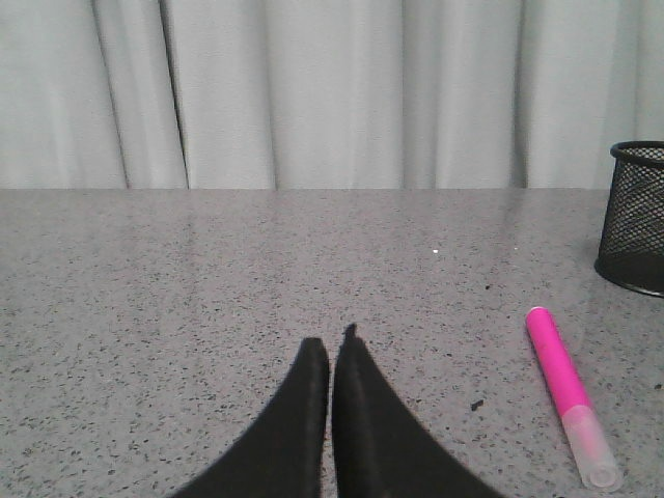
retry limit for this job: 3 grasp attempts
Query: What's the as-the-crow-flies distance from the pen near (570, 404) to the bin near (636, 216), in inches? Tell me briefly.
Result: 7.3in
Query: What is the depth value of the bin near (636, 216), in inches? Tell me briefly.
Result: Approximately 14.3in.
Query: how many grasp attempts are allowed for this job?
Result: up to 3 grasp attempts are allowed.
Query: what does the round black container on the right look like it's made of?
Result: it looks like it's made of black metal mesh.
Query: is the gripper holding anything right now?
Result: no, it doesn't seem to be holding anything.
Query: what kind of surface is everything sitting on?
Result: it's a grey, speckled surface that looks like a stone countertop.
